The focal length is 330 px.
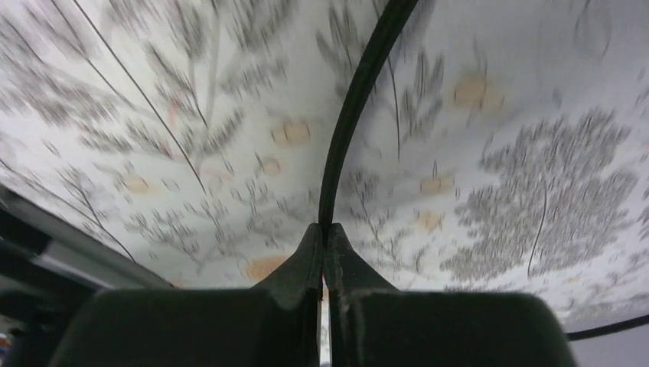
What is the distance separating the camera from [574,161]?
0.141m

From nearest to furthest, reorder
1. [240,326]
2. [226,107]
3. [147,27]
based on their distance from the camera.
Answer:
[240,326] → [147,27] → [226,107]

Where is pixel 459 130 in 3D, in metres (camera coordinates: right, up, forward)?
(0.049, 0.021, 0.123)

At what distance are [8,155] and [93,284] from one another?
0.090 m

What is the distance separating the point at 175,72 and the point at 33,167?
7.3 centimetres

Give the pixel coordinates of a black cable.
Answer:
[347, 122]

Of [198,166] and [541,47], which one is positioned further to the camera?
[198,166]

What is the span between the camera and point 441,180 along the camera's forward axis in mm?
144

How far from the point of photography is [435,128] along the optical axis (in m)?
0.122

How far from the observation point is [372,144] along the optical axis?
0.126 m

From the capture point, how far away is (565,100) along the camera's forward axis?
11.5 centimetres

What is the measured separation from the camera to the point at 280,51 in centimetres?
9.5

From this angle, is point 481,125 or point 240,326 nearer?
point 240,326

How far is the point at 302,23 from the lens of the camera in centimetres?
9.0

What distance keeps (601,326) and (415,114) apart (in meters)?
0.387

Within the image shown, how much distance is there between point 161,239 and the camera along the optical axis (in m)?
0.163

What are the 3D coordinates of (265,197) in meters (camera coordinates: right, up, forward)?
(-0.027, -0.005, 0.145)

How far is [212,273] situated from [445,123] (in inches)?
5.97
